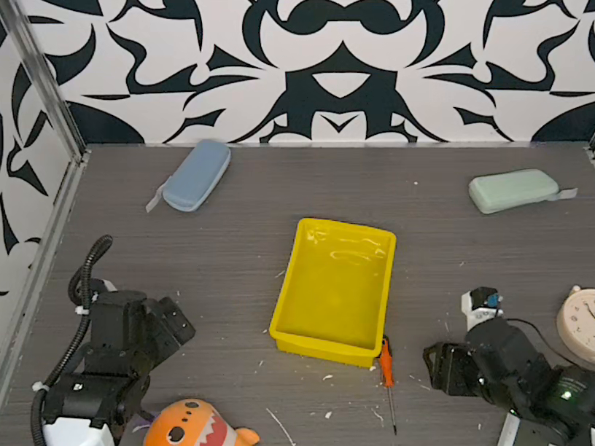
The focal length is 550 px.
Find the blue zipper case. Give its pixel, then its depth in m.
(190, 184), 1.139 m
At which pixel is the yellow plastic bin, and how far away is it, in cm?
(332, 306), 97.9 cm
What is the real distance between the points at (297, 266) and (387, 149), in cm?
42.7
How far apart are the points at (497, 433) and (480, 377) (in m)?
0.188
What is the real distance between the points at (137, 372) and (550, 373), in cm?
47.9
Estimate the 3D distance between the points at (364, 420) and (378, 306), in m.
0.178
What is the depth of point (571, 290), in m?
0.979
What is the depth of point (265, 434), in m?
0.845
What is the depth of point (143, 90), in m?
1.161
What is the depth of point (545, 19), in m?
1.043
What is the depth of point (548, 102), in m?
1.195
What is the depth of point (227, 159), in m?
1.179
